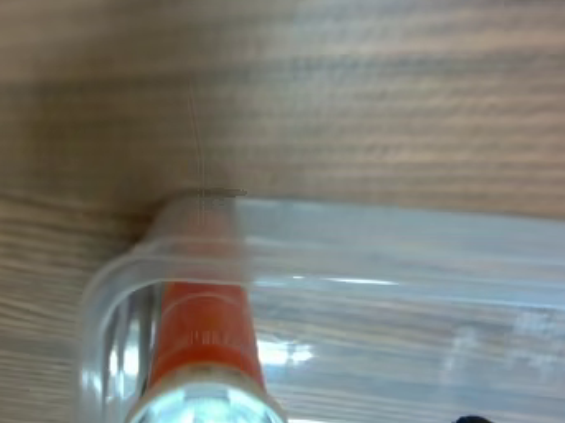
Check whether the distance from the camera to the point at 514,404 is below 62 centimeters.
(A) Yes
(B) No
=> A
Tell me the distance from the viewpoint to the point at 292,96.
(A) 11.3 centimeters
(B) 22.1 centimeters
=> B
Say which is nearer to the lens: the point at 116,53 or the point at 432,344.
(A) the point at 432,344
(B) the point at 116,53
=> B
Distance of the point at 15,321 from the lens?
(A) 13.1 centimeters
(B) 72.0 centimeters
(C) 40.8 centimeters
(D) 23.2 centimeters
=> D
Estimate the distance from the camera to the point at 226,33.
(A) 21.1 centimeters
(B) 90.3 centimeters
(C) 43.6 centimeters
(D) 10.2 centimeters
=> A
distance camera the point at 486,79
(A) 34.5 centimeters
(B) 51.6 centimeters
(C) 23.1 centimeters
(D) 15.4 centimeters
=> C
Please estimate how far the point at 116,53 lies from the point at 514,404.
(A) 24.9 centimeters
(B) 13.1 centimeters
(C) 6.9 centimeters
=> A
